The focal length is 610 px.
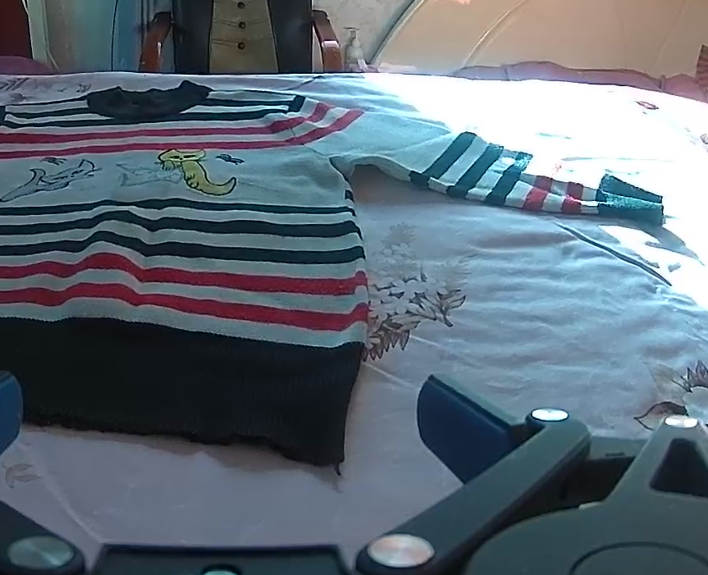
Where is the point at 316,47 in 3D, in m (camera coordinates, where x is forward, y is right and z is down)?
(1.843, -0.101, -0.757)

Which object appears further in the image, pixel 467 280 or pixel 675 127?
pixel 675 127

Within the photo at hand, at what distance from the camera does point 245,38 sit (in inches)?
69.13

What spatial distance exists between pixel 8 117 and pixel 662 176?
0.80 metres

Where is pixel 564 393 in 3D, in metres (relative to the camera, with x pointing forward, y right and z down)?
(0.382, 0.140, 0.070)

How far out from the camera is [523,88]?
0.88m

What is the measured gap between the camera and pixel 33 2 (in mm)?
1645

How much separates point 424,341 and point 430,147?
31.7cm

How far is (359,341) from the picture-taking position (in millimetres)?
395

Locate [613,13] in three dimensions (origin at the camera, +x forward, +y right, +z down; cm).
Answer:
(192.3, 98.8, -94.2)

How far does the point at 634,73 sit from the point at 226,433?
2.24 m

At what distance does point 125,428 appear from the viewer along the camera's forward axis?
1.036 feet

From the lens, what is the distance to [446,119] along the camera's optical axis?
0.75 m

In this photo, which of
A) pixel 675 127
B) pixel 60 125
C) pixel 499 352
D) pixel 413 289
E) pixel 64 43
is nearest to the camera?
pixel 499 352

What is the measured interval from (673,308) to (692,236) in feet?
0.49

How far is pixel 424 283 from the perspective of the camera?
46.4 cm

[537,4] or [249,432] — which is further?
[537,4]

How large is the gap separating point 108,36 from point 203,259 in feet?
5.68

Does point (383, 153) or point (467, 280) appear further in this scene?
point (383, 153)

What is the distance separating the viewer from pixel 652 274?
50.6 centimetres

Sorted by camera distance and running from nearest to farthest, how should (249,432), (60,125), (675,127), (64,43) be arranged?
(249,432) → (60,125) → (675,127) → (64,43)

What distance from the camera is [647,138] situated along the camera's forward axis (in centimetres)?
75.7
